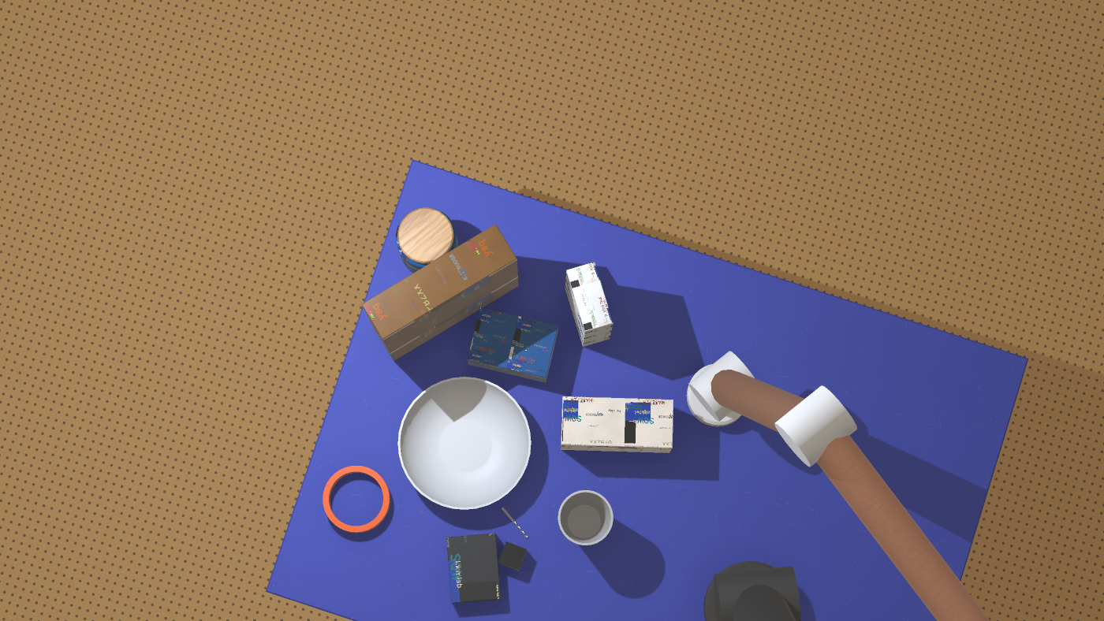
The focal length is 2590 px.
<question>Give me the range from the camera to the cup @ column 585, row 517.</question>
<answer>From the lens, the cup @ column 585, row 517 is about 12 ft away.</answer>
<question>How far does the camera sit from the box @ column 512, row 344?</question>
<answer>The scene depth at the box @ column 512, row 344 is 12 ft.</answer>
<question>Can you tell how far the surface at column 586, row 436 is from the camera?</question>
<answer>The z-distance from the camera to the surface at column 586, row 436 is 12 ft.</answer>
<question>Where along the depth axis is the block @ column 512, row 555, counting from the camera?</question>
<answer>The block @ column 512, row 555 sits 12 ft from the camera.</answer>
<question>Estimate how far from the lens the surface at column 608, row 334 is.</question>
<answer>Judging by eye, the surface at column 608, row 334 is 12 ft from the camera.</answer>
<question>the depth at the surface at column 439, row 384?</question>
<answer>The z-distance from the camera to the surface at column 439, row 384 is 12 ft.</answer>
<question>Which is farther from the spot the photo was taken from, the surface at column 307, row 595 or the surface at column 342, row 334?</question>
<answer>Depth comparison of the surface at column 307, row 595 and the surface at column 342, row 334: the farther is the surface at column 342, row 334.</answer>
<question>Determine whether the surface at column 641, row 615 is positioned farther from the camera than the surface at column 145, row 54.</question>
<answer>No.</answer>
